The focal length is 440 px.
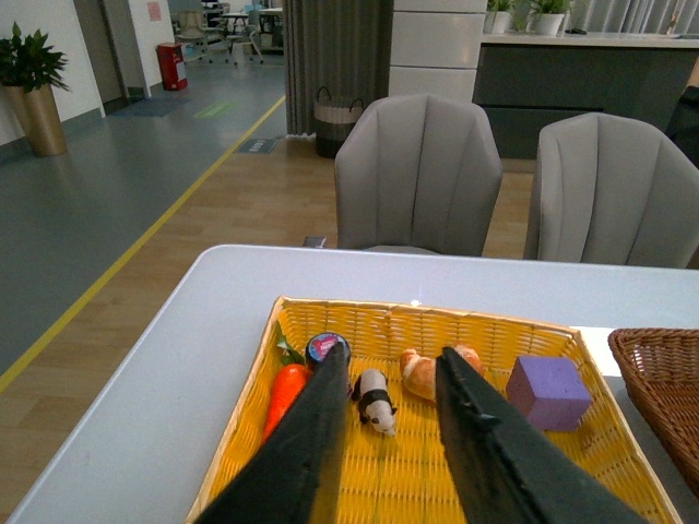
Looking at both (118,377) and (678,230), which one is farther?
(678,230)

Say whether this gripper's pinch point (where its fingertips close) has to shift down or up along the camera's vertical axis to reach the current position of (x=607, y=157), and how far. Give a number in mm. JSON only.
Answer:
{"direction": "up", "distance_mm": 276}

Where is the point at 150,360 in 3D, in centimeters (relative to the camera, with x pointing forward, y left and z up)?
(57.3, 26.2, -12.3)

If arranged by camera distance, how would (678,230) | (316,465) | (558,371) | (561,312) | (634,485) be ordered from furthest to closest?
(678,230)
(561,312)
(558,371)
(634,485)
(316,465)

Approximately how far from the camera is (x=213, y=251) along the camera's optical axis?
0.826 meters

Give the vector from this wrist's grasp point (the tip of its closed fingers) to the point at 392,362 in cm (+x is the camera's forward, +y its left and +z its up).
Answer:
(45.0, -4.7, -9.9)

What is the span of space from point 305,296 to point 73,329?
141.4 centimetres

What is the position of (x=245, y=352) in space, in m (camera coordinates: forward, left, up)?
(0.589, 0.140, -0.114)

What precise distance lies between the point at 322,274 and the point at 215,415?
0.328 meters

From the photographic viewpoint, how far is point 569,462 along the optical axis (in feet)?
0.214

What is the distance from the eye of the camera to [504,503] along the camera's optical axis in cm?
6.5

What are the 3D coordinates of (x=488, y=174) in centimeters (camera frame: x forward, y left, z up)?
(99.6, -32.1, 21.5)

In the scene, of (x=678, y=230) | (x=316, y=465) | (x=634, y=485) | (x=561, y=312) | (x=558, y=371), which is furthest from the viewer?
(x=678, y=230)

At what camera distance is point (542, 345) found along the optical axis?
0.538 metres

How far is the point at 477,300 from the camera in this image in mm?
695

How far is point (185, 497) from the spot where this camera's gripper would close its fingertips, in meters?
0.402

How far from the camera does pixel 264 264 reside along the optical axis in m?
0.789

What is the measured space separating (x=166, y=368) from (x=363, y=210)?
2.232 ft

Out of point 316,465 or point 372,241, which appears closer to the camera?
point 316,465

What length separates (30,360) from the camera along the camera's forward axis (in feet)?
5.032

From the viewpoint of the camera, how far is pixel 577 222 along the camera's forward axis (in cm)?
102.0

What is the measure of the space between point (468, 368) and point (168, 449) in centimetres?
46.0

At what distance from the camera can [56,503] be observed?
1.336ft

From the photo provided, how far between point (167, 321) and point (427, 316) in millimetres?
382

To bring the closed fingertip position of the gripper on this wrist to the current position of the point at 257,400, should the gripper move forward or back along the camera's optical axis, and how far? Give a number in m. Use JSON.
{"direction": "forward", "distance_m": 0.342}

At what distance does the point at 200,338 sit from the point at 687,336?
62.4 cm

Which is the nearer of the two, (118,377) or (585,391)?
(585,391)
